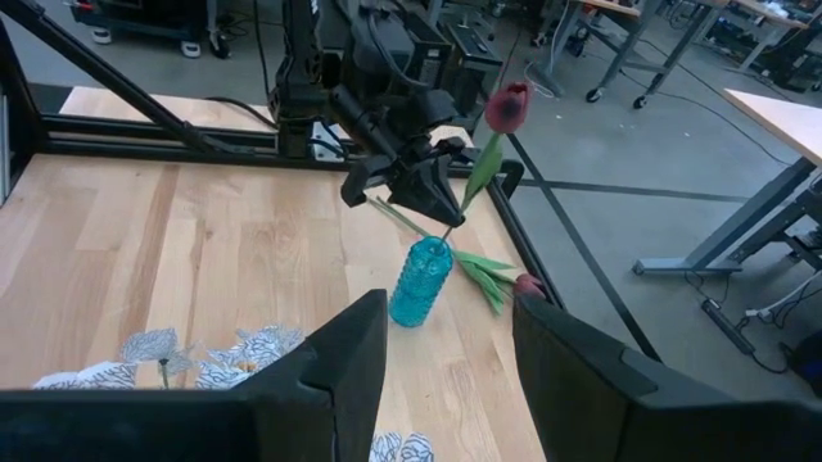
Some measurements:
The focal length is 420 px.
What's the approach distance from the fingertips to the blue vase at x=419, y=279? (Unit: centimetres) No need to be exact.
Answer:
34
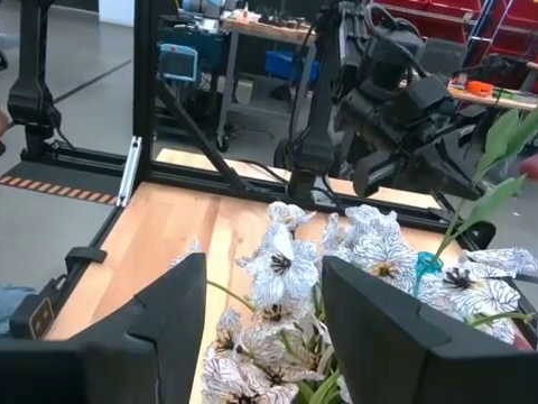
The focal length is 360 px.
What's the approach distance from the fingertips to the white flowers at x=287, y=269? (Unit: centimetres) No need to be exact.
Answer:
5
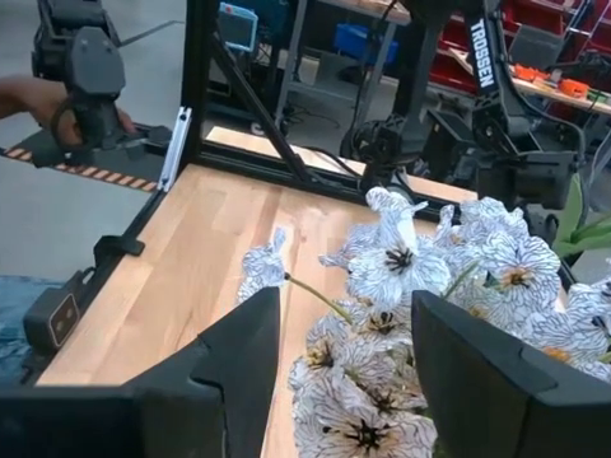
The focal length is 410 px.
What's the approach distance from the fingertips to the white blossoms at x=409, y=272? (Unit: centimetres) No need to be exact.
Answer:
3
